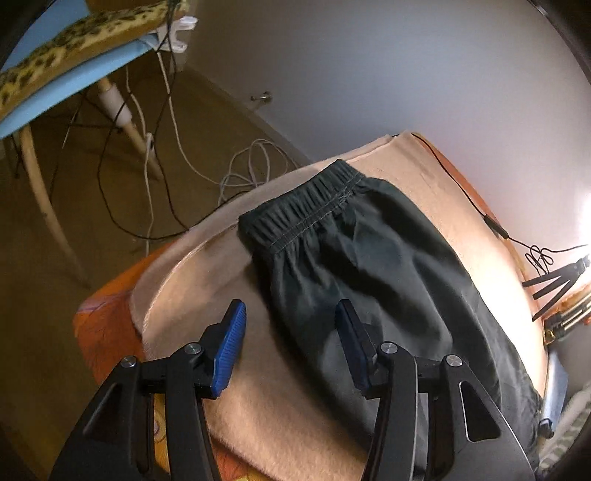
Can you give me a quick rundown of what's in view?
A dark pair of shorts or similar garment lies on a tan, fuzzy cloth over an orange patterned surface, with black gripper jaws in the foreground. A chair with a spotted cushion stands at the upper left, with loose cables hanging and lying on the floor near it. On the right there's a small black tripod-like stand and a bright light by the wall.
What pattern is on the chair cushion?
Dark leopard-like spots on a yellowish background.
From this vantage point, how far off is the gathered elastic waistband seen at (x=307, y=200)? Answer in millimetres. Answer in a sentence.
Looking through the camera, the gathered elastic waistband seen at (x=307, y=200) is about 152 mm away.
Camera-to-peach blanket seen at (x=207, y=296) range? Answer in millimetres. Answer in a sentence.
The camera is separated from the peach blanket seen at (x=207, y=296) by 121 mm.
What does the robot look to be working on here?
Probably handling or folding a dark garment, though the grippers aren't holding it yet.
Which is closer to the camera if you compare the point at (x=202, y=248) and the point at (x=320, y=386)? Answer in a sentence.
When the point at (x=202, y=248) and the point at (x=320, y=386) are compared by distance to the camera, the closer is the point at (x=320, y=386).
